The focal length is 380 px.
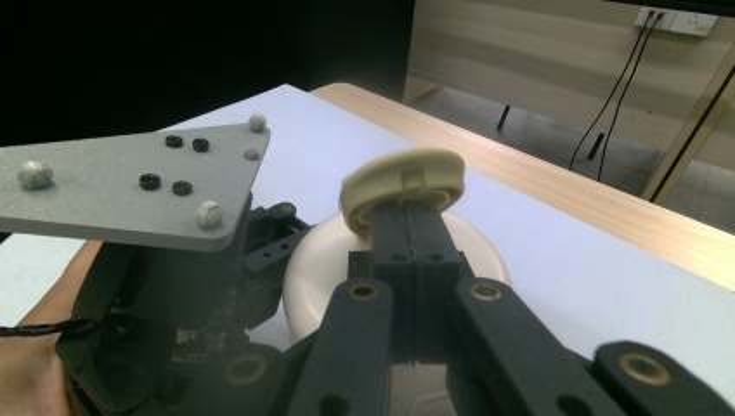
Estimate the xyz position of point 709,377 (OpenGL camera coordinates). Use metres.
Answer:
(0.193, -0.096, -0.212)

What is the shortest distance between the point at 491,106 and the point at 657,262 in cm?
175.6

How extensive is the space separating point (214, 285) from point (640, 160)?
1836 mm

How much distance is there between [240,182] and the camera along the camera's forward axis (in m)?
0.098

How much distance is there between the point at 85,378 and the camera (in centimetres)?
10.1

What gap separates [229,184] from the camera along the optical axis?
9.6 centimetres

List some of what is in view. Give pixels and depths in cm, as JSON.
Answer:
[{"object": "tilted pale yellow disc", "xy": [403, 182], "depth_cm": 9.9}]

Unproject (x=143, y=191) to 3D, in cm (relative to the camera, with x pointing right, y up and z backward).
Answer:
(-5.1, 0.4, -8.5)

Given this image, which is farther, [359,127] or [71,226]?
[359,127]

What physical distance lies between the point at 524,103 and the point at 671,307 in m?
1.299

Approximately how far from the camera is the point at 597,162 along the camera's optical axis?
150.3 centimetres

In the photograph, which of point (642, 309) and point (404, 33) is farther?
point (404, 33)

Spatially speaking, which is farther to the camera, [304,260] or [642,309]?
[642,309]

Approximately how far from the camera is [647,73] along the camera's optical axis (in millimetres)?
1119

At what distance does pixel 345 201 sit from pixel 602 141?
1726 mm

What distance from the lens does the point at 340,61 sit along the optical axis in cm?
104.9

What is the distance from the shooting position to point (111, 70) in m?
0.647

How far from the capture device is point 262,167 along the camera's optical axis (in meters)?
0.375
